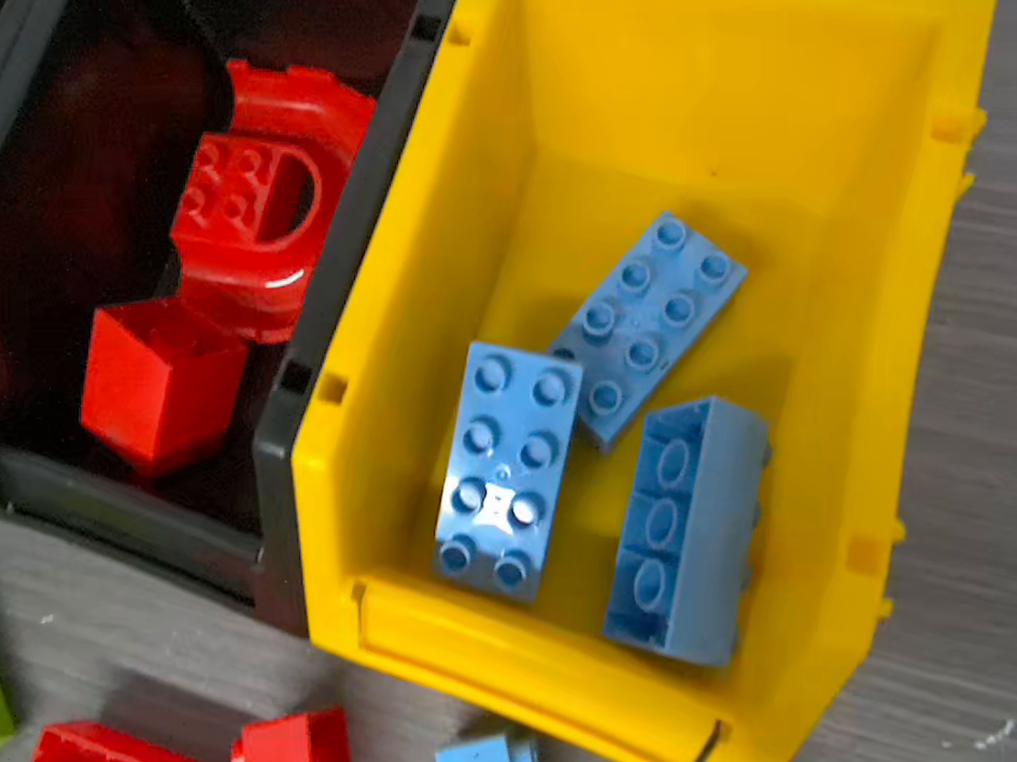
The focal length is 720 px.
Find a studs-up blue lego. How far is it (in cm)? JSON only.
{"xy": [674, 282], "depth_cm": 21.4}
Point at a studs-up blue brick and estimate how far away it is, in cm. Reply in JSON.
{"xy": [516, 417], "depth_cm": 19.4}
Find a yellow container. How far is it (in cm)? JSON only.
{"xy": [752, 94], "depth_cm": 19.6}
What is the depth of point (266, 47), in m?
0.248
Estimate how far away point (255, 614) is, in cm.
20.1
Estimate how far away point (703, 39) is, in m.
0.185
